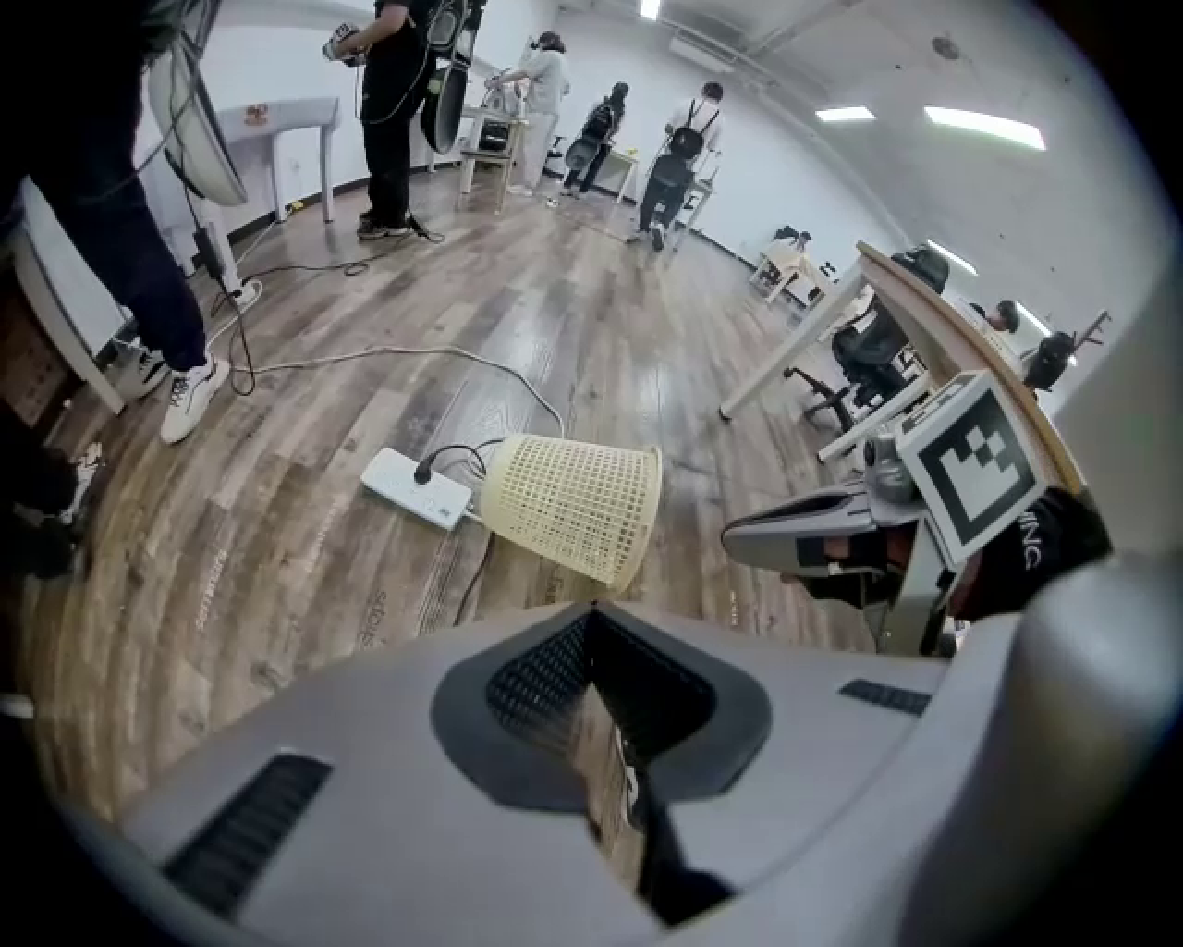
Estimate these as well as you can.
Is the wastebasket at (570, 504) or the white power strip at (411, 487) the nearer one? Pretty sure it's the wastebasket.
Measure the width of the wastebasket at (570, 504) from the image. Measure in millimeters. 261 millimeters or so.
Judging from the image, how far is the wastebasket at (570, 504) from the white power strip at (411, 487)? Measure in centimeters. They're about 33.7 centimeters apart.
